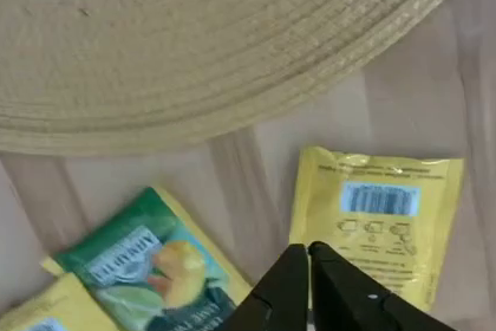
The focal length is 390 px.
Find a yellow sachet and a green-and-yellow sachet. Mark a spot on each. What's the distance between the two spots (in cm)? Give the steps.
Yellow sachet: at (385, 224), depth ≈ 16.5 cm
Green-and-yellow sachet: at (143, 273), depth ≈ 17.7 cm
Difference in the image plane ≈ 11.1 cm
Depth difference = 17.7 − 16.5 = 1.2 cm
Straight-line distance = √(difference in the image plane² + depth difference²) = √(11.1² + 1.2²) = 11.2 cm
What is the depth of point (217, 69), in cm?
16.2
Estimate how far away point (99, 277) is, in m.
0.18
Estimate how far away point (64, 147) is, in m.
0.17
